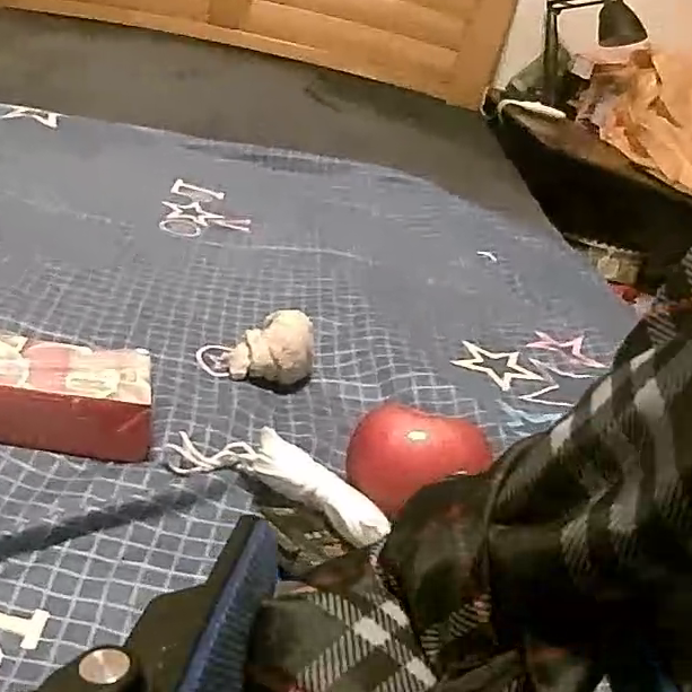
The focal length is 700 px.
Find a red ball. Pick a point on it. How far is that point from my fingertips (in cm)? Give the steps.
Where the fingertips would meet: pixel (428, 544), depth ≈ 13.1 cm
Red ball: pixel (400, 450), depth ≈ 33.6 cm
Ahead = object depth − fingertip depth = 33.6 − 13.1 = 20.5 cm
Right of the fingertips ≈ -1.4 cm
Down from the fingertips ≈ 0.8 cm
Straight-line distance = √(ahead² + right² + down²) = √(20.5² + (-1.4)² + 0.8²) = 20.6 cm
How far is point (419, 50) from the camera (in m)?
1.72
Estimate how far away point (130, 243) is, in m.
0.56
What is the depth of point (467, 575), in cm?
8.9
